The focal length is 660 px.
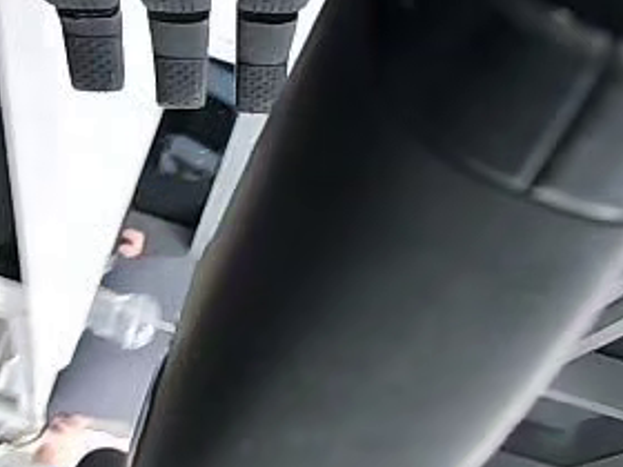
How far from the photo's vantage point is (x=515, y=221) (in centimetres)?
4.4

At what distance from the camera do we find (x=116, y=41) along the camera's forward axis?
0.527 feet

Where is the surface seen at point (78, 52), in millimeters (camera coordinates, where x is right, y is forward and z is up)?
(-59, 160, 46)

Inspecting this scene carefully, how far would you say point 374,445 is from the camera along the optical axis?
5.8 centimetres

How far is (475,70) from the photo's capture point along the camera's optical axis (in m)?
0.04

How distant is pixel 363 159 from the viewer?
4.4 centimetres

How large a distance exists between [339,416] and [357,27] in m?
0.03

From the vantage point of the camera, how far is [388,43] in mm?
42

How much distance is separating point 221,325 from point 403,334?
0.64 inches

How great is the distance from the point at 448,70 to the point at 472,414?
0.096ft

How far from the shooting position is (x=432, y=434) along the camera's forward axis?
5.8 cm

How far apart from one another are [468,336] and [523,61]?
0.068 feet

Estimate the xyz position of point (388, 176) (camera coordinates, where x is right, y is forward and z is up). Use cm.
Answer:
(0.5, 4.4, 0.4)

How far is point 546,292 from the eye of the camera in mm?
49

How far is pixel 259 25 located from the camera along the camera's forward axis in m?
0.14

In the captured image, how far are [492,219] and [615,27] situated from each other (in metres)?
0.01

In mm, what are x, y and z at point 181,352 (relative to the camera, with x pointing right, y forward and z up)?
(-13, 66, -12)
